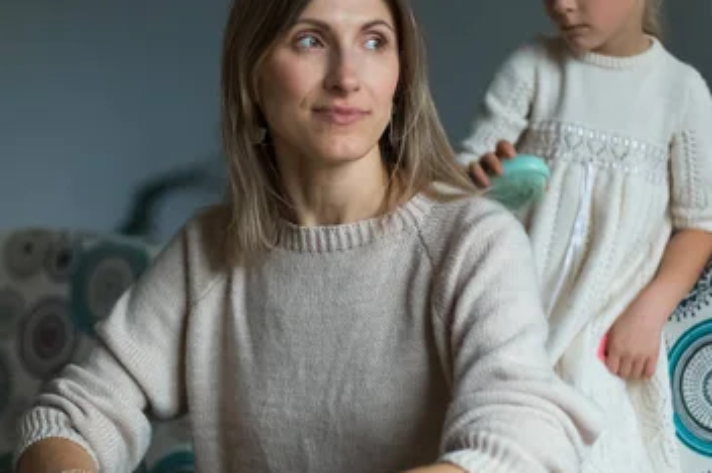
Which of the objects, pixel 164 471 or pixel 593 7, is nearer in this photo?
pixel 593 7

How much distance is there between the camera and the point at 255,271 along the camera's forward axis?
60.0 inches

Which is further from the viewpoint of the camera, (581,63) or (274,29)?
(581,63)

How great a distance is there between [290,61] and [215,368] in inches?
13.2

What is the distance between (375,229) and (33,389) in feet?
3.34

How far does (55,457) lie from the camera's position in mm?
1389

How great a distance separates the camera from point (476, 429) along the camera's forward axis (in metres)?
1.25

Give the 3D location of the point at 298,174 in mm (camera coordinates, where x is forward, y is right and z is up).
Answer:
(1503, -57, 61)

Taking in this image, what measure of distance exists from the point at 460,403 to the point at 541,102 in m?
0.62

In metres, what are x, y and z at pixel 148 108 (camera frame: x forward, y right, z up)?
(4.96, -0.68, 0.42)

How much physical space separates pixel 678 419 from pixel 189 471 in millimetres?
717

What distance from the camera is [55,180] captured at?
459 cm

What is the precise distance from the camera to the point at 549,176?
180 cm

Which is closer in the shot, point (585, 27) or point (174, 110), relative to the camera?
point (585, 27)

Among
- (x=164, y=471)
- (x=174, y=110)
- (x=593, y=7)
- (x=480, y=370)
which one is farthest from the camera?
(x=174, y=110)

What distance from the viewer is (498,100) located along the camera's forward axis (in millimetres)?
1839

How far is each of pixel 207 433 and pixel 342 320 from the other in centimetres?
20

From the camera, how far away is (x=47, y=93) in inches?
179

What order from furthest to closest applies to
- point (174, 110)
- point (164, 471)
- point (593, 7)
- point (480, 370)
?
1. point (174, 110)
2. point (164, 471)
3. point (593, 7)
4. point (480, 370)

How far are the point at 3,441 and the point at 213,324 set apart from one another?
0.91 metres

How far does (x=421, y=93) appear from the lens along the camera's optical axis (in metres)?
1.49

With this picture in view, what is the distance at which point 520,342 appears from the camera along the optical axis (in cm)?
133

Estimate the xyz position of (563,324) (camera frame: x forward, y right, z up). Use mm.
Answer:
(1751, 239, -101)
